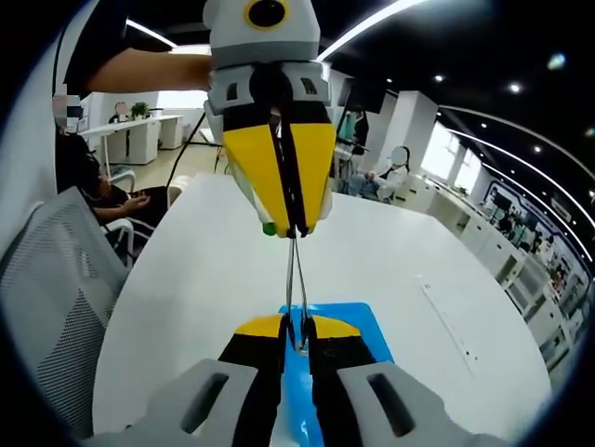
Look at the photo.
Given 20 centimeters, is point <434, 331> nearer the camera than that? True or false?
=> False.
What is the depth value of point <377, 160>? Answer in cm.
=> Around 417.3 centimeters.
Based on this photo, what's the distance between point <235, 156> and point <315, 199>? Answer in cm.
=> Around 3.9 centimeters.
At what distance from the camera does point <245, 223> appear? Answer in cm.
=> Around 41.9 centimeters.
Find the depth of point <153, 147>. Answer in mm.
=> Around 2425 millimeters.
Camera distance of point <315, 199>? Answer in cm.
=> Around 7.9 centimeters.
